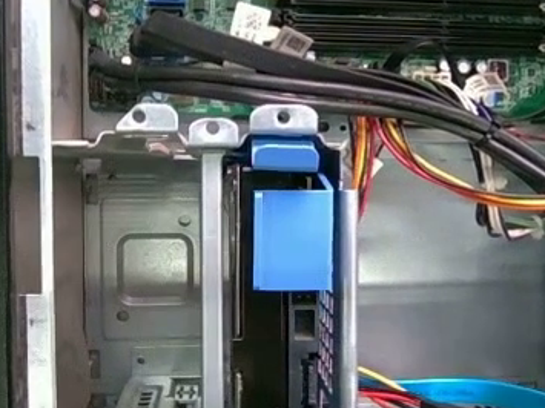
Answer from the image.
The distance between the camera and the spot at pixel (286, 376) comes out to 165 millimetres.
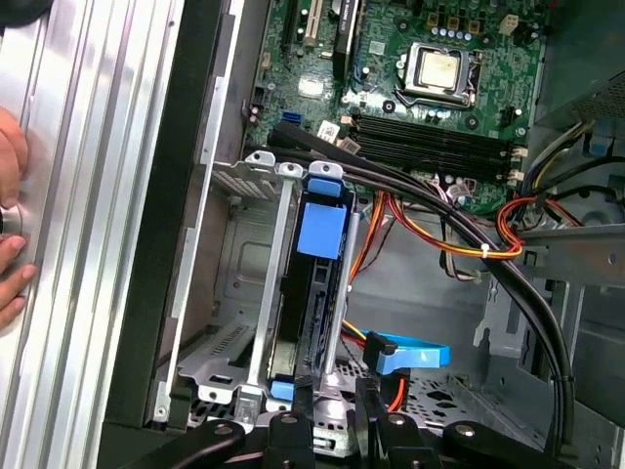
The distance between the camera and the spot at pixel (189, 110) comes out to 182 millimetres.
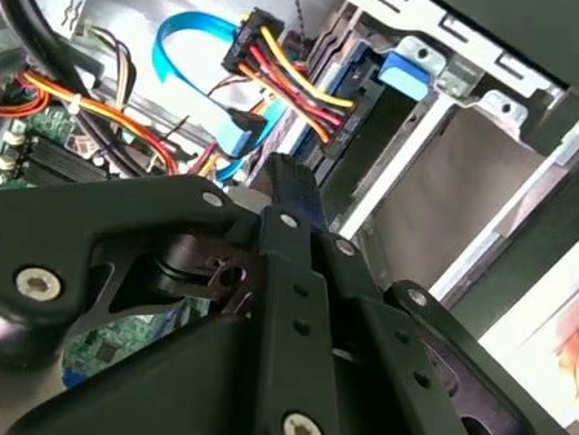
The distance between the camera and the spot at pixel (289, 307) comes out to 87 millimetres.
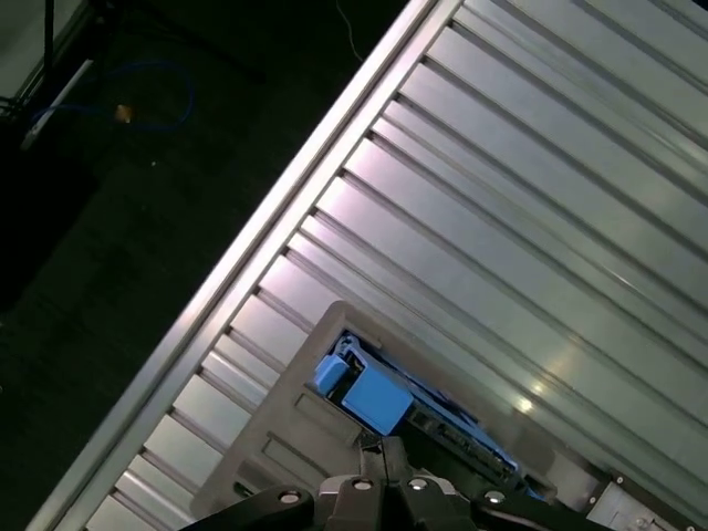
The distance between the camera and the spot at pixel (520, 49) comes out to 366 millimetres.
